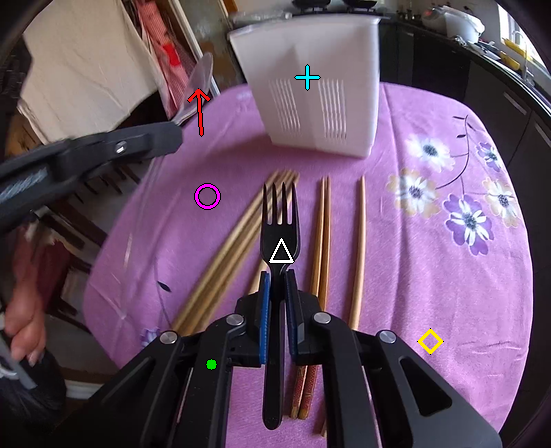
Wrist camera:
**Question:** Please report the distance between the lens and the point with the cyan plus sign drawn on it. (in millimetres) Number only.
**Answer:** 162

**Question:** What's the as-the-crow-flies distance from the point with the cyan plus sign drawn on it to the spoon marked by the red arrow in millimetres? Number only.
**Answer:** 114

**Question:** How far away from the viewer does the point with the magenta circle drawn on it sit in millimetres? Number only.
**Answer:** 253

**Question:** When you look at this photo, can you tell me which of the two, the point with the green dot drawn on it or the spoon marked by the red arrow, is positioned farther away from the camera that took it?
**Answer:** spoon marked by the red arrow

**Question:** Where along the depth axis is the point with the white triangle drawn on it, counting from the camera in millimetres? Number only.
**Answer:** 135

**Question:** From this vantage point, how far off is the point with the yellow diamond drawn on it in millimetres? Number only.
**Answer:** 116

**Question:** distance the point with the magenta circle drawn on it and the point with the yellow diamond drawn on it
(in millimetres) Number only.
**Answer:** 280

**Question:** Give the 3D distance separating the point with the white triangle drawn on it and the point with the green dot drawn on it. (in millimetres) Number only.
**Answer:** 87

